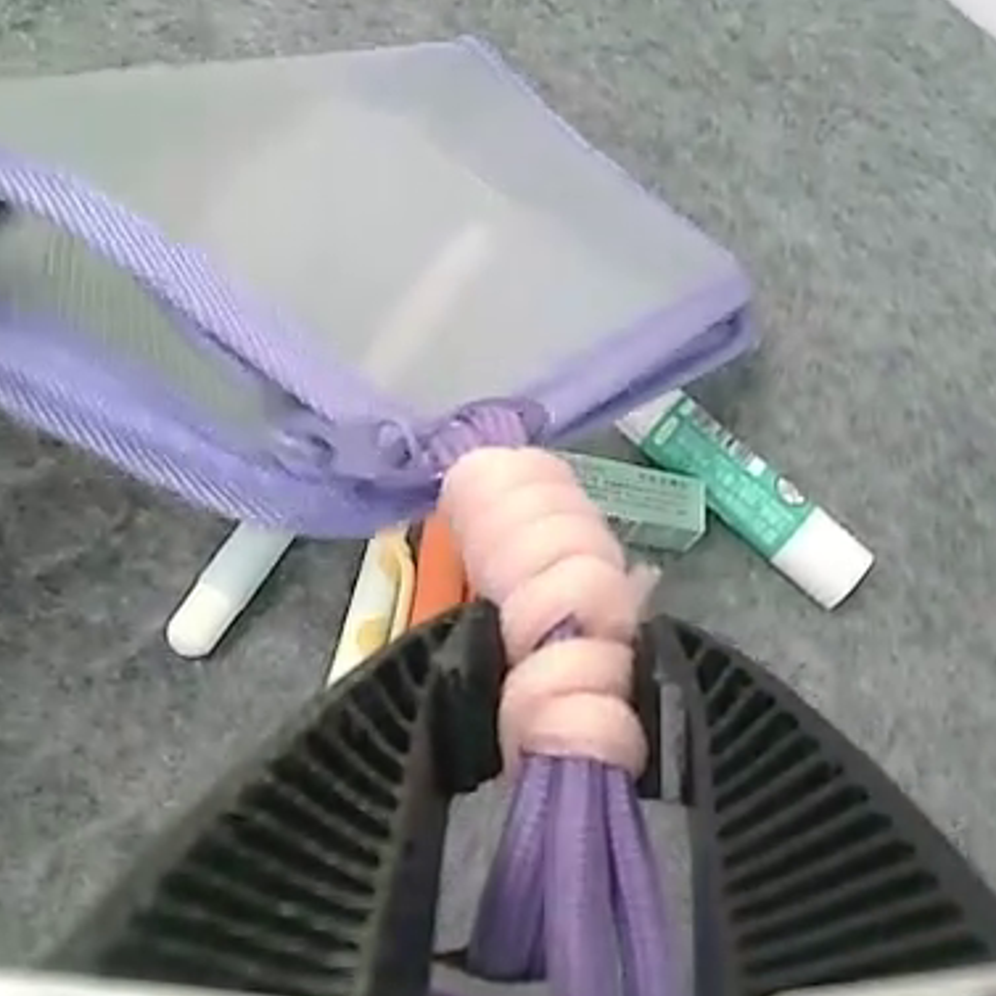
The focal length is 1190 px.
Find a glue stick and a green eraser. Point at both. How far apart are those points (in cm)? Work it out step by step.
Glue stick: at (767, 511), depth ≈ 32.0 cm
Green eraser: at (656, 505), depth ≈ 31.2 cm
Offset in the image plane ≈ 3.0 cm
Depth offset = 32.0 − 31.2 = 0.8 cm
Total distance = √(offset in the image plane² + depth offset²) = √(3.0² + 0.8²) = 3.1 cm
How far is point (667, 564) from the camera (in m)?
0.322
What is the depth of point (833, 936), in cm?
8.2
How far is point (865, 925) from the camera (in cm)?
8.3
